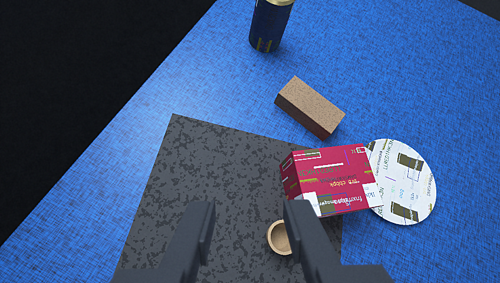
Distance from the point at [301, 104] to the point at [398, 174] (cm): 22.0 centimetres
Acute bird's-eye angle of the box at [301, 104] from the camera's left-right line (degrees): 39 degrees
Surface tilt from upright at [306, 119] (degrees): 0 degrees
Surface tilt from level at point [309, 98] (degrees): 0 degrees
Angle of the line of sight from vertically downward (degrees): 23 degrees
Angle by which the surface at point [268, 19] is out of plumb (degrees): 0 degrees
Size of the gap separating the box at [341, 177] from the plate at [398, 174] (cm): 1.0 centimetres
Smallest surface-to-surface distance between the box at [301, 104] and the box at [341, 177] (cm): 3.4 centimetres
